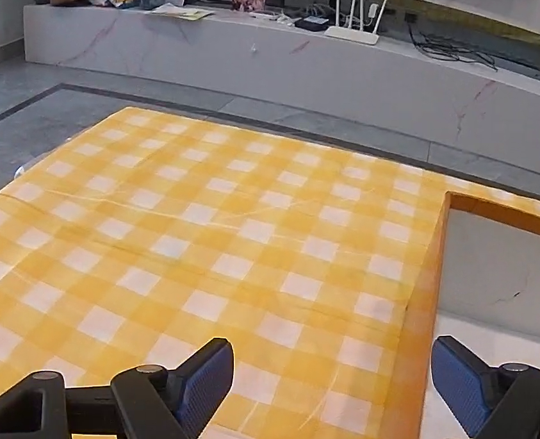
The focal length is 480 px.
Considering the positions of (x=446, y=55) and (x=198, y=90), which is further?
(x=198, y=90)

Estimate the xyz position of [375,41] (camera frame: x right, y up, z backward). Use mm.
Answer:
(377, 664, -1659)

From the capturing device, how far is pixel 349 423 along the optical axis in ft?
0.978

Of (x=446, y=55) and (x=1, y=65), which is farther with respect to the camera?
(x=1, y=65)

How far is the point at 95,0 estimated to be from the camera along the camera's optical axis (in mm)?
1954

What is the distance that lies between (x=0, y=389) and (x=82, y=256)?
0.156 metres

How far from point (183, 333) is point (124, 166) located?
0.274 m

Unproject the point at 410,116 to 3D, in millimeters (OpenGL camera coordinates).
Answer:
(515, 385, -1700)

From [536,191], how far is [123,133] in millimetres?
1436

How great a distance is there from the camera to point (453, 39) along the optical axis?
1.733 meters

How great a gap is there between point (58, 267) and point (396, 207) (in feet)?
1.187

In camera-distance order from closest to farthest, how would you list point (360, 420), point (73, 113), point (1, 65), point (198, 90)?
point (360, 420), point (73, 113), point (198, 90), point (1, 65)

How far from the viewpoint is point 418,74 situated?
5.272 ft

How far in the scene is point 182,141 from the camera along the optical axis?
0.619 metres

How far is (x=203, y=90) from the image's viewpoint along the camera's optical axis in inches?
76.51

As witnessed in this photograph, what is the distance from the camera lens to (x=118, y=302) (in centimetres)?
37.7

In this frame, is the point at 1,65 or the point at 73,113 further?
the point at 1,65

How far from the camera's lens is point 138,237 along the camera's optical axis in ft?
1.469

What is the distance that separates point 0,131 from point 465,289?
1.738 m

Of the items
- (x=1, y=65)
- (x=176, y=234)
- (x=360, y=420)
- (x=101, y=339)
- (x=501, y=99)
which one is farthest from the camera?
(x=1, y=65)

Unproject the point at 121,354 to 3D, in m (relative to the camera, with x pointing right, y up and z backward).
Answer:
(-0.112, -0.098, -0.333)

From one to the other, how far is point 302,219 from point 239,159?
5.50 inches

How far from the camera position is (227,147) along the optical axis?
61.6cm
